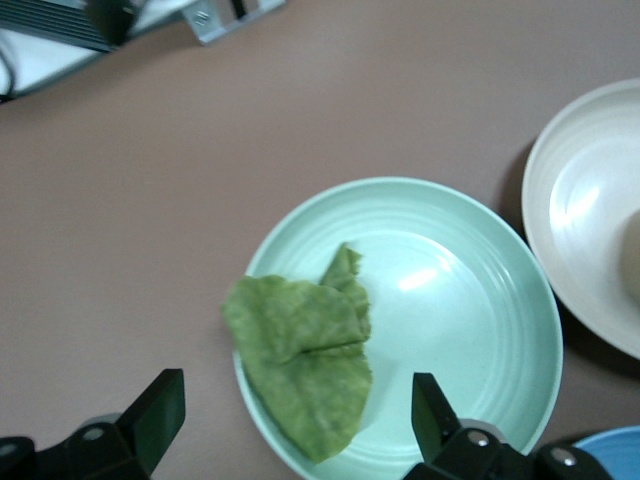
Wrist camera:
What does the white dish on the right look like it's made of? It looks like glossy ceramic or plastic.
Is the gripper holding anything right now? No, its jaws are empty
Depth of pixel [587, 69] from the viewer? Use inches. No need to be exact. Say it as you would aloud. Twelve inches.
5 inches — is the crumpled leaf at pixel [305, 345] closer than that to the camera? Nope.
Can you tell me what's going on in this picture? A robot gripper's two black fingers are open over a brownish tabletop with a pale green plate that has a green leaf on it, a white dish to the right, and part of a blue object in the lower right corner.
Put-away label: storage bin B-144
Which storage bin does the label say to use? Bin B-144
